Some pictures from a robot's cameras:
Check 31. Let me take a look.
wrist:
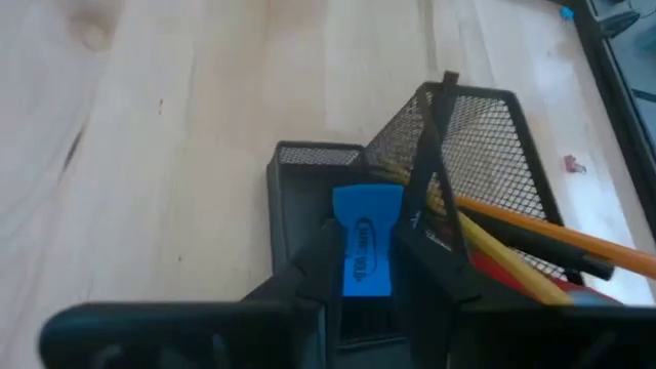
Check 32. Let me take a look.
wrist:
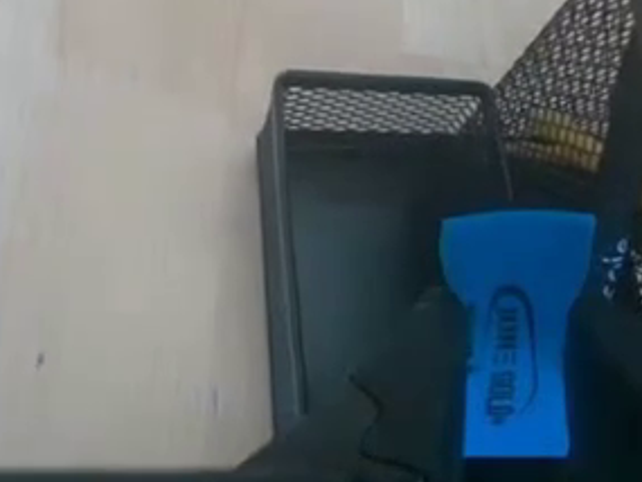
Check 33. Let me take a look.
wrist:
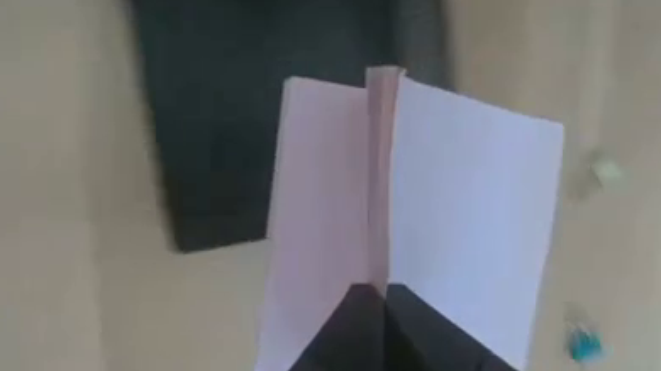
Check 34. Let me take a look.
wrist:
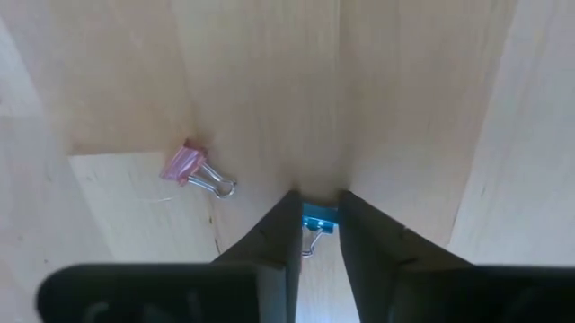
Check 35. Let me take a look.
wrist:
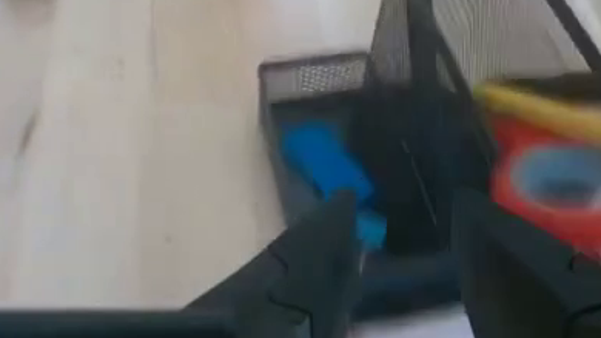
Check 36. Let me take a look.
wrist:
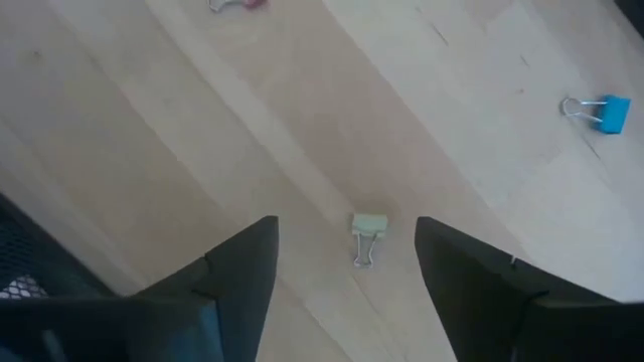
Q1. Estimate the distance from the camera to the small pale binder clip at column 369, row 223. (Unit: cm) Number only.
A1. 14.7

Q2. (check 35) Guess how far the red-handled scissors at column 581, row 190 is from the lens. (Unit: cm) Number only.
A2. 11.1

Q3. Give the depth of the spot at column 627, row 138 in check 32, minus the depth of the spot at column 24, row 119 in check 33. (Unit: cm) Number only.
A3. -8.2

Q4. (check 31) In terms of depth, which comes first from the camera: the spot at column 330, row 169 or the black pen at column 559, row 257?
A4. black pen at column 559, row 257

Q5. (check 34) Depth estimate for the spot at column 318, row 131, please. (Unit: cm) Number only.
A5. 8.8

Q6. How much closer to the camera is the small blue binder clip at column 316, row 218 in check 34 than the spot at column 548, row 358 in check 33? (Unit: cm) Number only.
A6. 17.9

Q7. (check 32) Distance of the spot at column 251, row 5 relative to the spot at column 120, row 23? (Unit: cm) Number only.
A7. 3.5

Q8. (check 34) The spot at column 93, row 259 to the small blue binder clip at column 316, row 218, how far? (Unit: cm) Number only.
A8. 9.1

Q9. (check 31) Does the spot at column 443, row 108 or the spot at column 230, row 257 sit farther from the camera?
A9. spot at column 230, row 257

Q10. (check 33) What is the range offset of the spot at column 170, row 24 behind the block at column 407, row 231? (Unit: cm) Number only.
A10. 8.5

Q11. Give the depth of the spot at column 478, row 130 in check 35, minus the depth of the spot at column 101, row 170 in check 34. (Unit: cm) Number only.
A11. 4.7

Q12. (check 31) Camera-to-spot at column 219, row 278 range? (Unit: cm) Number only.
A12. 17.8

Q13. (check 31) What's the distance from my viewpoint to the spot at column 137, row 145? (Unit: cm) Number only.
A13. 18.6

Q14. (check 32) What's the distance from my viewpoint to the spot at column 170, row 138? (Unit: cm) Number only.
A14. 19.0

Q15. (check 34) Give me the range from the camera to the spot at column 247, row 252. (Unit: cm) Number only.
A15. 6.2

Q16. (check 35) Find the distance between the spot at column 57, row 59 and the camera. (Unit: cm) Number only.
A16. 25.7

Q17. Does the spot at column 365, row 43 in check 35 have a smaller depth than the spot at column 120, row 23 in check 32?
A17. no

